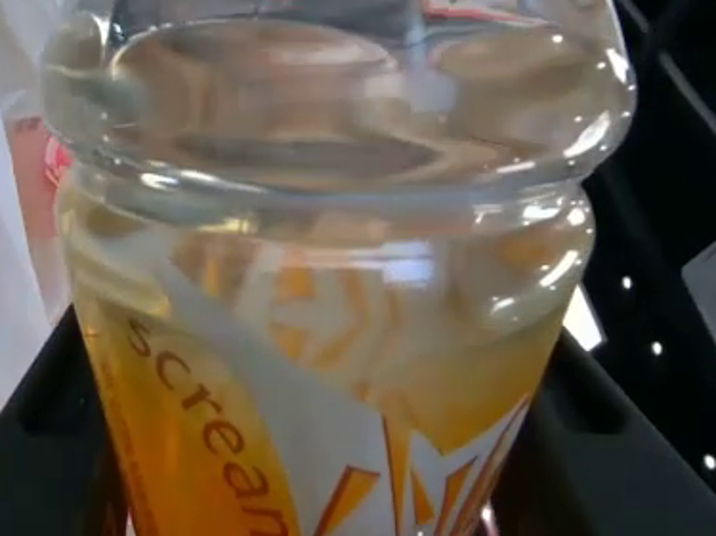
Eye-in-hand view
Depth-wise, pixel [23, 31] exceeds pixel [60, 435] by 291 millimetres.
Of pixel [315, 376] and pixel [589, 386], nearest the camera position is pixel [315, 376].
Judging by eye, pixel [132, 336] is 70 millimetres from the camera.
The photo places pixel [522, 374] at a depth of 81 millimetres.
